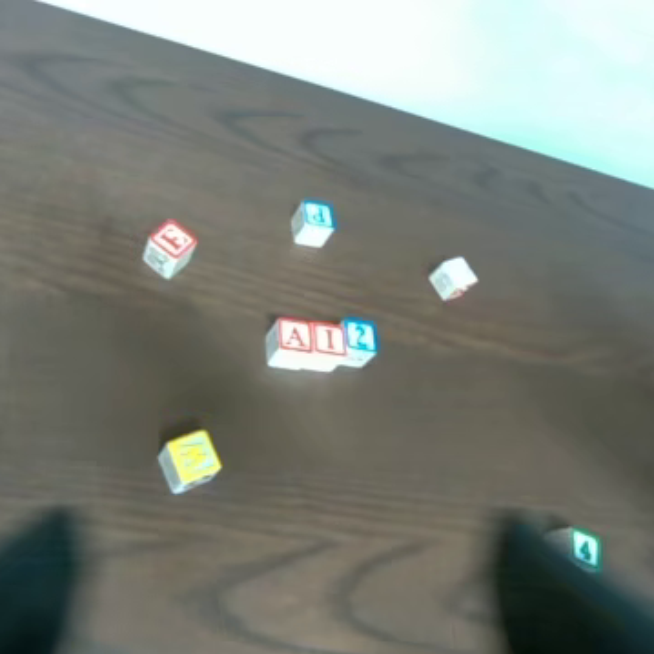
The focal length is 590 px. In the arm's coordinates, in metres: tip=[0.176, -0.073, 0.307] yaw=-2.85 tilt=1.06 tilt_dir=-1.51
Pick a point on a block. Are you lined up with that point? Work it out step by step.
Block: pixel (188, 458)
Where the gripper would land if lowered straight down: (70, 649)
Gap right in the image ≈ 0.053 m
Gap up in the image ≈ 0.115 m
Image right, in the arm's axes = (cos(yaw), sin(yaw)) = (cos(-2.85), sin(-2.85)) = (-0.958, -0.287)
Image up, in the arm's axes = (-sin(yaw), cos(yaw)) = (0.287, -0.958)
Move = gap right × image right + gap up × image up = 0.053 × (-0.958, -0.287) + 0.115 × (0.287, -0.958) = (-0.018, -0.125) m
Target = tip + move = (0.176, -0.073) + (-0.018, -0.125) = (0.158, -0.198) m
Distance to move = √((-0.018)² + (-0.125)²) = 0.126 m
Lined up (within 0.02 m)? 0.126 ≥ 0.02, so no
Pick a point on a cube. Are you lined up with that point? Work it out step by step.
Cube: pixel (172, 243)
Where the gripper would land if lowered straight down: (70, 649)
Gap right in the image ≈ 0.023 m
Gap up in the image ≈ 0.290 m
Image right, in the arm's axes = (cos(yaw), sin(yaw)) = (cos(-2.85), sin(-2.85)) = (-0.958, -0.287)
Image up, in the arm's axes = (-sin(yaw), cos(yaw)) = (0.287, -0.958)
Move = gap right × image right + gap up × image up = 0.023 × (-0.958, -0.287) + 0.290 × (0.287, -0.958) = (0.061, -0.284) m
Target = tip + move = (0.176, -0.073) + (0.061, -0.284) = (0.237, -0.357) m
Distance to move = √(0.061² + (-0.284)²) = 0.290 m
Lined up (within 0.02 m)? 0.290 ≥ 0.02, so no
